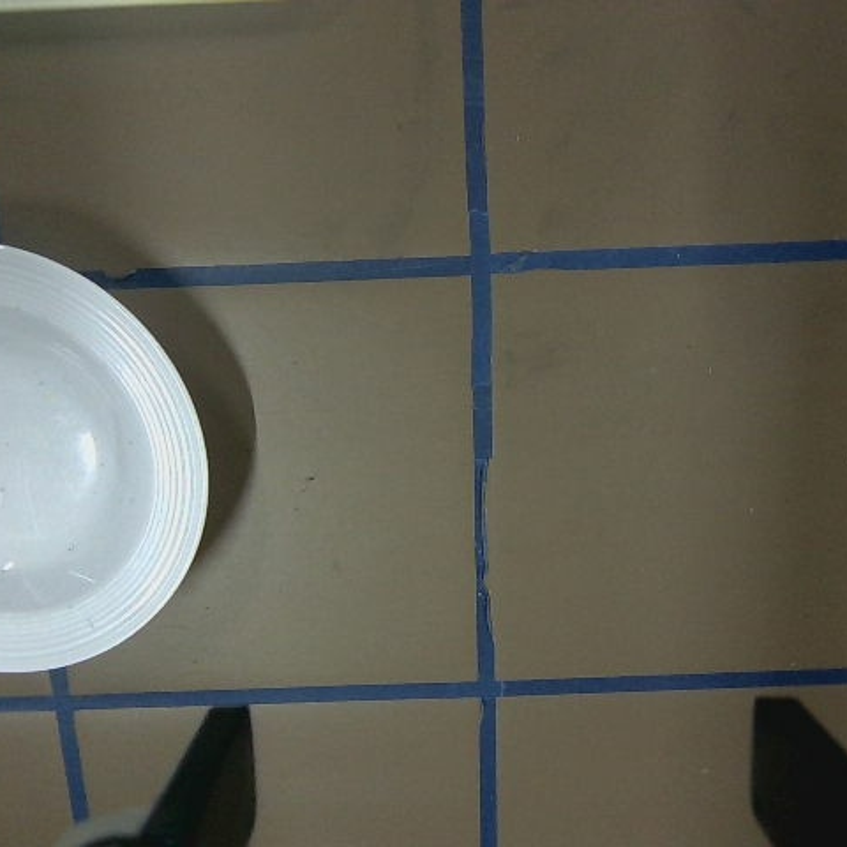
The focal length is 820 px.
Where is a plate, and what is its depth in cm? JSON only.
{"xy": [18, 450], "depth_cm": 42.9}
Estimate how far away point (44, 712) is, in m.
0.471
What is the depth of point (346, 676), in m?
0.466
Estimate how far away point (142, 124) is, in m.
0.396
